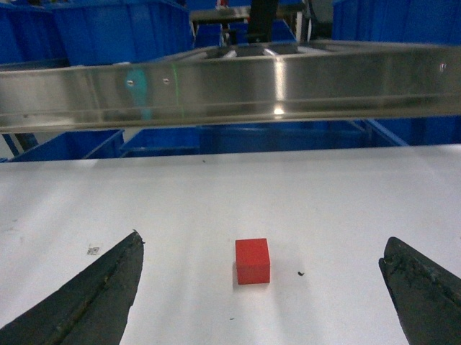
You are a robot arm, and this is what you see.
Operator: The magnetic block at (252, 260) — how wide is it in reality? No need to be exact.
Robot: ~0.04 meters
Operator: In three-dimensional space, how far apart are the magnetic block at (252, 260) and the white tabletop at (217, 193)? No need to be exact.
Robot: ~0.18 meters
